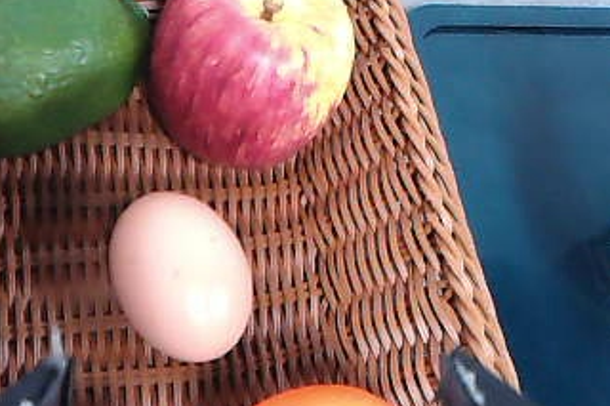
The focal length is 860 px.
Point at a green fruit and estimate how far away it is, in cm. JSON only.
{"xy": [31, 60], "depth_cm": 27.2}
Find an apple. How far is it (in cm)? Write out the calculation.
Location: (252, 54)
Opposite edges: (159, 16), (336, 105)
Size in pixels = sqrt((336 - 159)^2 + (105 - 16)^2) = 198 px
Actual size: about 6.8 cm
Distance from the camera = focal length * actual size / size in pixels = 860 * 6.8 / 198 = 29.5 cm
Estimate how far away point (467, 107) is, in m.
0.395
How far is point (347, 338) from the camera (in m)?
0.312
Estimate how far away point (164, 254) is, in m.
0.271
